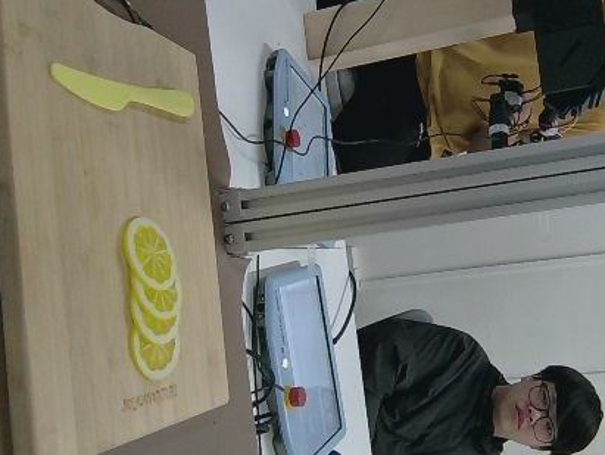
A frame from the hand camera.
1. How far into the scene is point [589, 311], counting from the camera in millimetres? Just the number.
2353
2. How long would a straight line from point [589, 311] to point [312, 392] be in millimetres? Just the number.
1648
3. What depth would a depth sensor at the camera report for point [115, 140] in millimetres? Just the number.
531
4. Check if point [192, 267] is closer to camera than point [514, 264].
yes
